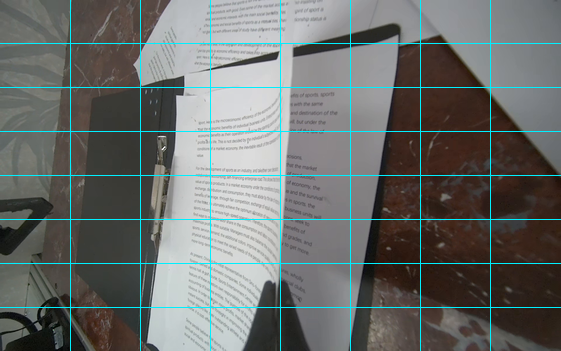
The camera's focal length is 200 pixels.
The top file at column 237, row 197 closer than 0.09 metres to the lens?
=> no
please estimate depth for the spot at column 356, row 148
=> That's 0.132 metres.
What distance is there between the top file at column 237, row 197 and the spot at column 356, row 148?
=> Straight line: 0.107 metres.
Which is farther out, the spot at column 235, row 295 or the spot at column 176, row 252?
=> The farther one is the spot at column 176, row 252.
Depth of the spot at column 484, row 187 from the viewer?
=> I'd say 0.101 metres.
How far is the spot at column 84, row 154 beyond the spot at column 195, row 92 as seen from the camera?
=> 0.167 metres farther.
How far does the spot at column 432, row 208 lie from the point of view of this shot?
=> It's roughly 0.111 metres from the lens.
